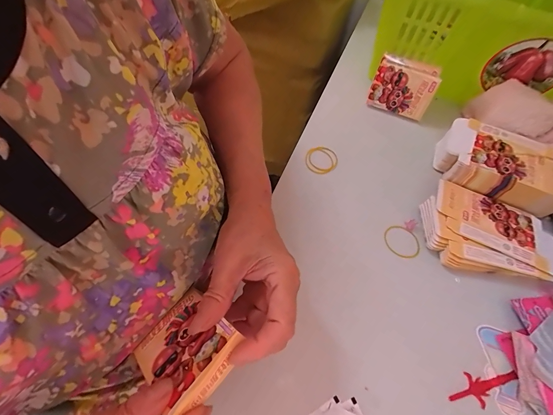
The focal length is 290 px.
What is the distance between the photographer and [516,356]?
0.286m

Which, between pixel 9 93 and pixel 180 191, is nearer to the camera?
pixel 9 93

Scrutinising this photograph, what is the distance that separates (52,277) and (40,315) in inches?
0.89

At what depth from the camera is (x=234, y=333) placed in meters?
0.201

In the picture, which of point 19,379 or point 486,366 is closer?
point 19,379

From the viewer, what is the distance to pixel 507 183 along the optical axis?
1.160 ft

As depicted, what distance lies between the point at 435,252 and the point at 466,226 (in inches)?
1.88

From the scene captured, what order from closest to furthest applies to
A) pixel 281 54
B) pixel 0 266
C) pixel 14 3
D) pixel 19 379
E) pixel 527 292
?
pixel 14 3, pixel 0 266, pixel 19 379, pixel 527 292, pixel 281 54

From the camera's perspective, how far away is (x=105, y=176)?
0.164 meters

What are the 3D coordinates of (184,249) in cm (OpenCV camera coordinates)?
(-7.8, 3.5, 24.3)

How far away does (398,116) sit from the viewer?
45.9 centimetres

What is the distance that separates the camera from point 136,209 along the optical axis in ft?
0.610

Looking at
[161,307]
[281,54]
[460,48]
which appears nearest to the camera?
[161,307]

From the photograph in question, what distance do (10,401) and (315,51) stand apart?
703 millimetres

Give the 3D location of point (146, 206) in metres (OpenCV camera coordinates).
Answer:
(-0.086, -0.001, 0.188)

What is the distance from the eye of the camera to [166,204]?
197 mm

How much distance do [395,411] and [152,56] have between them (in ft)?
1.163

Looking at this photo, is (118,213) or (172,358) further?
(172,358)

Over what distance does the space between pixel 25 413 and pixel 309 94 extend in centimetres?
71.5

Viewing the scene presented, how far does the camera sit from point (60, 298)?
0.172m

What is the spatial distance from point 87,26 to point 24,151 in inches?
2.68

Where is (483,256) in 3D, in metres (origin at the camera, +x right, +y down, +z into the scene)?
(0.232, 0.055, 0.321)

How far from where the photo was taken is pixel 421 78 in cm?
41.9
